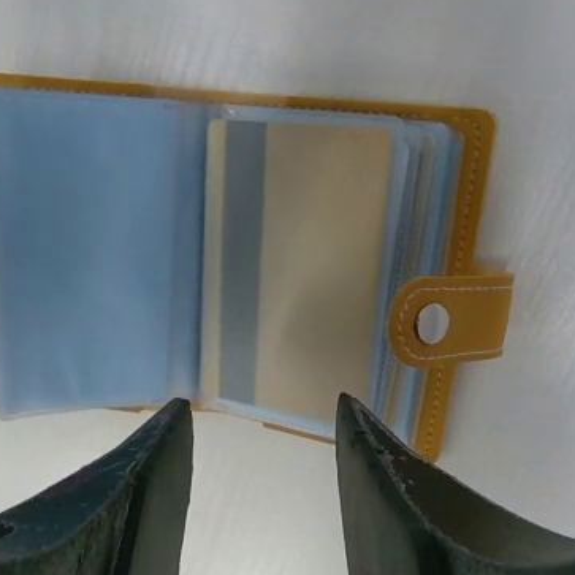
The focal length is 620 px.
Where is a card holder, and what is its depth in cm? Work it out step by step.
Pixel: (219, 249)
Opposite edges: (216, 409), (239, 96)
Apparent size = sqrt((239 - 216)^2 + (409 - 96)^2) = 314 px
True size ≈ 10.0 cm
Distance from the camera = focal length * true size / apparent size = 620 * 10.0 / 314 = 19.7 cm
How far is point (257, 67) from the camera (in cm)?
18.3
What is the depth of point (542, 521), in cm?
18.3
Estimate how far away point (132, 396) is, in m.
0.201
